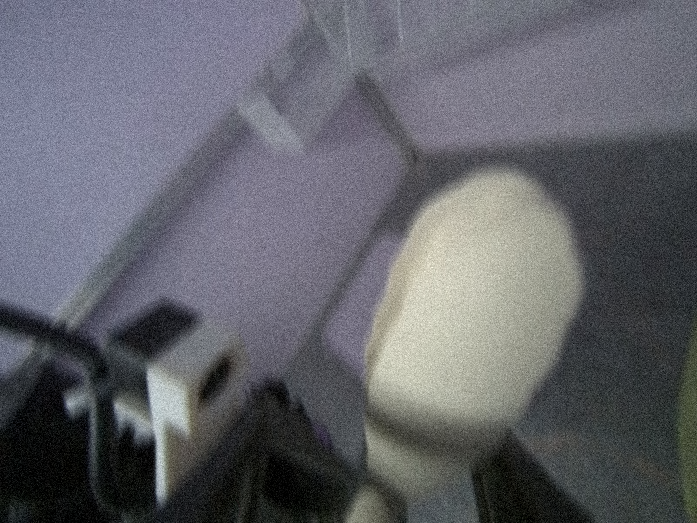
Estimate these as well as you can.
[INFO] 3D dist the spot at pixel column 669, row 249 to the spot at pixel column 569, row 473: 27.2 cm
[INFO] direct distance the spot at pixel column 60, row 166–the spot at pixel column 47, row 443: 49.1 cm
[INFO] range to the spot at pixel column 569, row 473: 29.8 cm
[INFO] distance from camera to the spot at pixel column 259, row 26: 57.7 cm
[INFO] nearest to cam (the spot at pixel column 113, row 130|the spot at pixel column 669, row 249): the spot at pixel column 669, row 249
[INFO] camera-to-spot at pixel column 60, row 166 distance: 47.5 cm
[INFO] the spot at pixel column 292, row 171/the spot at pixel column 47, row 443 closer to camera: the spot at pixel column 47, row 443
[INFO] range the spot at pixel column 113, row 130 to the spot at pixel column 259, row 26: 32.4 cm
